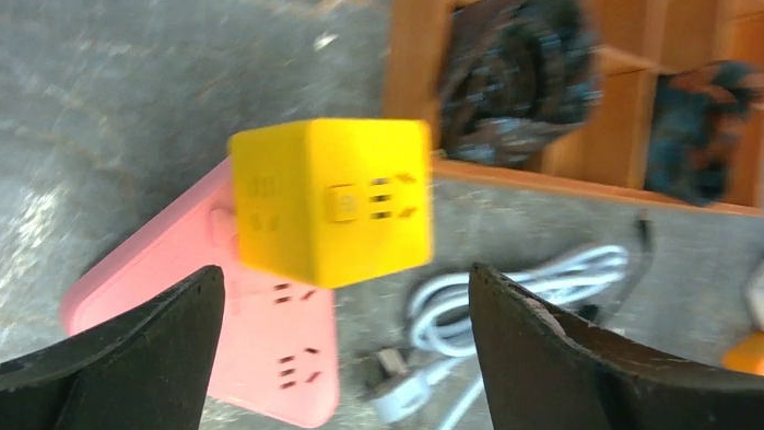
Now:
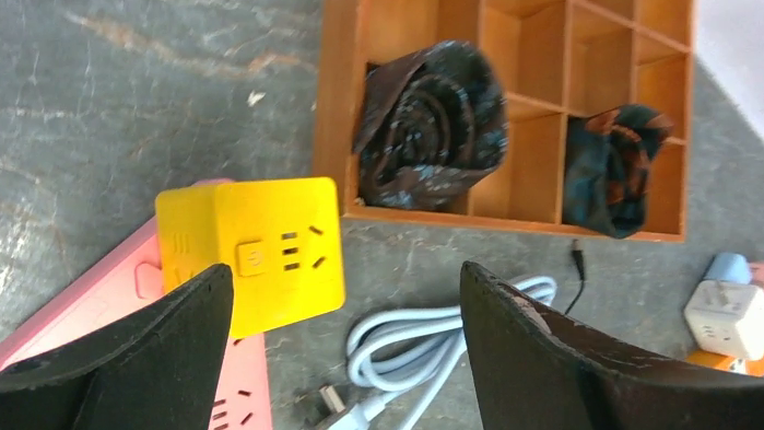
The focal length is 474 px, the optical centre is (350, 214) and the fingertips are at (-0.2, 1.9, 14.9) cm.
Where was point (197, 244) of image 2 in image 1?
[282, 186]
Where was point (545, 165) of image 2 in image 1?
[621, 126]
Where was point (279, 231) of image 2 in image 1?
[371, 175]
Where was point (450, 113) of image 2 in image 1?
[535, 62]
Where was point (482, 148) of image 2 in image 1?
[566, 102]
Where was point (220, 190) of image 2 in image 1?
[312, 127]
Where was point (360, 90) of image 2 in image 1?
[443, 32]
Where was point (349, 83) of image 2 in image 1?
[429, 26]
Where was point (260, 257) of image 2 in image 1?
[352, 202]
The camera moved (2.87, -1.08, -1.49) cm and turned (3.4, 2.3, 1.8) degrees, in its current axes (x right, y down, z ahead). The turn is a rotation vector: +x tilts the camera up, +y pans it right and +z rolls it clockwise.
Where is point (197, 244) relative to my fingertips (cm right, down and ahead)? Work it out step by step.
Same point in image 1: (282, 186)
Lens distortion: small
Corrected for the turn = (282, 186) rotated by (-3.4, -2.3, -1.8) degrees = (262, 217)
Shift in x = 262 - 197 = 65 px
Pixels from centre = 262 - 350 = -88 px
Depth = (focal length * move right - pixels from centre * move ahead) / shift = (474 * 2.87 - (-88) * (-1.49)) / 65 = (1360.38 - 131.12) / 65 = 1229.26 / 65 = 18.9 cm
Right of the camera = (x - centre x) * depth / focal length = (197 - 350) * 18.9 / 474 = -6.1 cm
Down from the camera = (y - centre y) * depth / focal length = (244 - 214) * 18.9 / 474 = 1.2 cm
Offset = (right, down, depth) - fingertips = (-6.1, 1.2, 18.9) - (-0.2, 1.9, 14.9) = (-5.9, -0.7, 4.0) cm
Would closing now pinch that exact spot? no
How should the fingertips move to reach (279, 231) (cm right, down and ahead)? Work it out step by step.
Same point in image 1: (371, 175)
Lens distortion: small
Corrected for the turn = (371, 175) rotated by (-3.4, -2.3, -1.8) degrees = (351, 203)
Shift in x = 351 - 279 = 72 px
Pixels from centre = 351 - 350 = 1 px
Depth = (focal length * move right - pixels from centre * move ahead) / shift = (474 * 2.87 - 1 * (-1.49)) / 72 = (1360.38 - (-1.49)) / 72 = 1361.87 / 72 = 18.9 cm
Right of the camera = (x - centre x) * depth / focal length = (279 - 350) * 18.9 / 474 = -2.8 cm
Down from the camera = (y - centre y) * depth / focal length = (231 - 214) * 18.9 / 474 = 0.7 cm
Offset = (right, down, depth) - fingertips = (-2.8, 0.7, 18.9) - (-0.2, 1.9, 14.9) = (-2.6, -1.2, 4.0) cm
Would closing now pinch that exact spot? no
